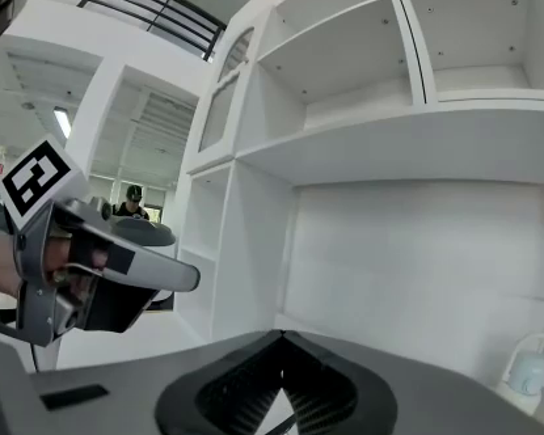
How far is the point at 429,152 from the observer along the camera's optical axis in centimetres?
27.4

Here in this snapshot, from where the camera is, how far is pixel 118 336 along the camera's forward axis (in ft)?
1.33

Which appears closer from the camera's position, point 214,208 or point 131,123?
point 214,208

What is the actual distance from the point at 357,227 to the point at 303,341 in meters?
0.45

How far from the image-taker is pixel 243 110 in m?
0.49

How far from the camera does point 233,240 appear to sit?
0.48m

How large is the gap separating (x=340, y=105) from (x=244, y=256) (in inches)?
21.27

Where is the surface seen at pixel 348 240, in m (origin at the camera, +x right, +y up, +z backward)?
(0.201, -0.059, -0.497)

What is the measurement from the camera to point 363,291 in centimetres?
43.8

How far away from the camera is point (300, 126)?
65.0 centimetres

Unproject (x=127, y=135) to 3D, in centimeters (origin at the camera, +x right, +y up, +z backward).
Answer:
(-236.3, 138.2, -280.2)

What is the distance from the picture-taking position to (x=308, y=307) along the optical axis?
54.0 cm

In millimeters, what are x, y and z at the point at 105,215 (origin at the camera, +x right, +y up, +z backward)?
(-167, 6, -168)

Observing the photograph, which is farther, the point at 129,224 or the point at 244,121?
the point at 129,224

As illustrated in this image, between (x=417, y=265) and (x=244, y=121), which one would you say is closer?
(x=417, y=265)

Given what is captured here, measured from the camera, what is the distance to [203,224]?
2.274 feet

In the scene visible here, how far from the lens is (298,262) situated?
60.0 centimetres

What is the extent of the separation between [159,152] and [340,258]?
4.01 metres

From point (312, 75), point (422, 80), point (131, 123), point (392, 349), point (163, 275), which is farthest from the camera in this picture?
point (131, 123)

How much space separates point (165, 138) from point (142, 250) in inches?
134.89

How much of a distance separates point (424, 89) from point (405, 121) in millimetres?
51

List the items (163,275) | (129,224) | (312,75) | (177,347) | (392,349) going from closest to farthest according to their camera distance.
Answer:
(163,275)
(392,349)
(177,347)
(312,75)
(129,224)

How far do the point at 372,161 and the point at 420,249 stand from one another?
22.0 centimetres
